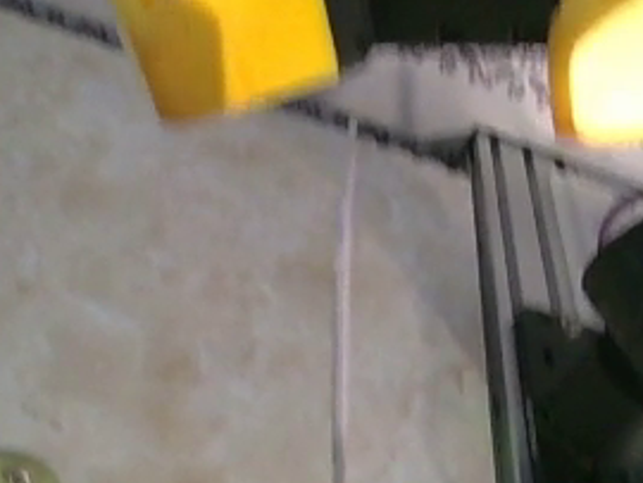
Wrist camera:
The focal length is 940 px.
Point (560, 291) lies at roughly 630 mm from the camera.
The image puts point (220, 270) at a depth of 526 mm.
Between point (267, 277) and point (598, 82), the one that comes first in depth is point (598, 82).
